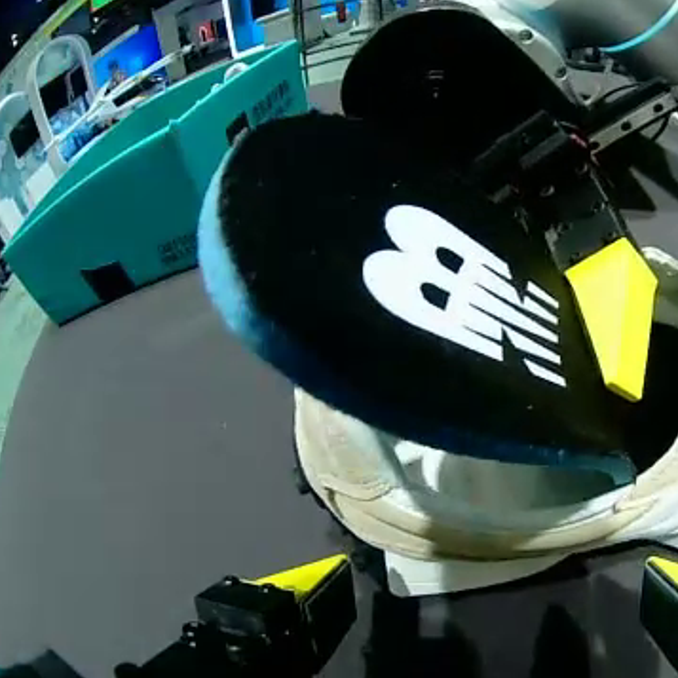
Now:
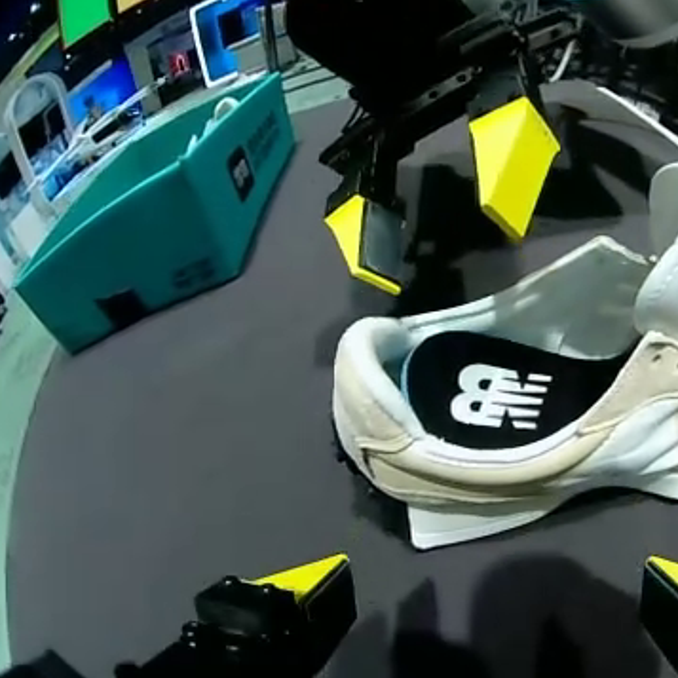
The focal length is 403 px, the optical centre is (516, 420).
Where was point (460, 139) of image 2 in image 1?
hidden
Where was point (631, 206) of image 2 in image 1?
[662, 203]
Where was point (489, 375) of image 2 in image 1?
moved
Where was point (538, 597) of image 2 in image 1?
[534, 655]
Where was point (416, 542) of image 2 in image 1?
[398, 585]
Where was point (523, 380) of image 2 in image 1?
moved
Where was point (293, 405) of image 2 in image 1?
[271, 407]
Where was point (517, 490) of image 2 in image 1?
[523, 555]
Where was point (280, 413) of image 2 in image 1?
[255, 414]
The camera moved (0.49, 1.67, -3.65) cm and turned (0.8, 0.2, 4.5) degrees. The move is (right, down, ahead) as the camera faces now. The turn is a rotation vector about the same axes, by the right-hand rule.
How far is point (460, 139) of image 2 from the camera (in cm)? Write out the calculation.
Same point in image 1: hidden, so can't triangulate
Depth ≈ 44.7 cm
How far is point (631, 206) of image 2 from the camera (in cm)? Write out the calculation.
Same point in image 1: (662, 203)
Lens distortion: too large to triangulate
Depth ≈ 37.9 cm
